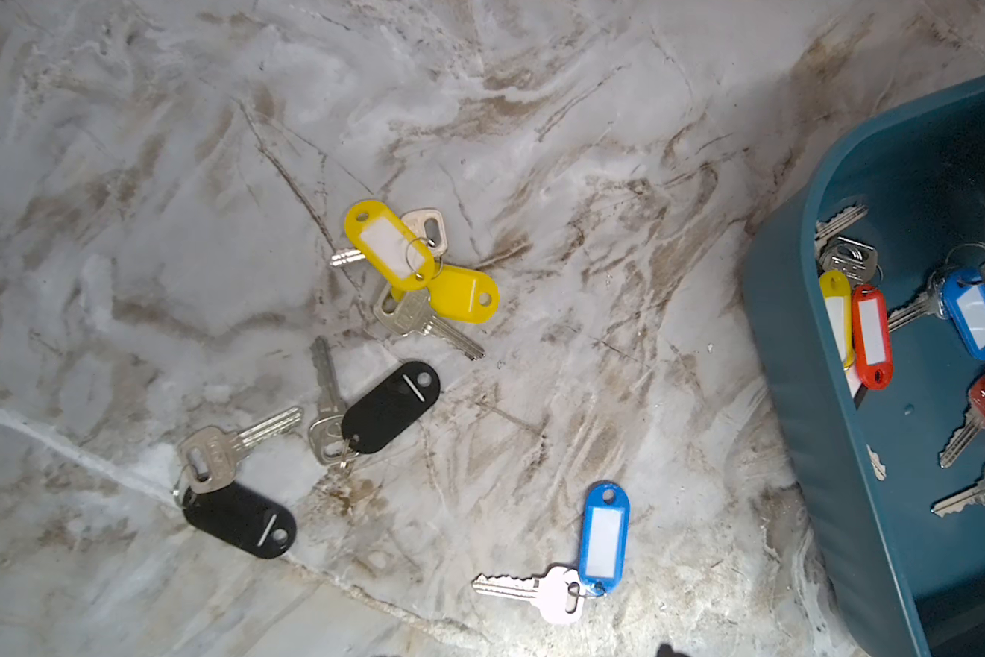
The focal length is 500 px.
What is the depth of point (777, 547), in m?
0.251
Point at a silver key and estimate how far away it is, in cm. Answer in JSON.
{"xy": [553, 593], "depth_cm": 23.7}
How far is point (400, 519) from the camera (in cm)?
22.9
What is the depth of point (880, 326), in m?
0.249
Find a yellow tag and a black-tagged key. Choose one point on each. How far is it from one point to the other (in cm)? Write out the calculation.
Yellow tag: at (379, 233), depth ≈ 22.0 cm
Black-tagged key: at (394, 404), depth ≈ 22.5 cm
Gap in the image plane ≈ 7.0 cm
Depth gap = 22.5 − 22.0 = 0.5 cm
Distance = √(gap in the image plane² + depth gap²) = √(7.0² + 0.5²) = 7.0 cm
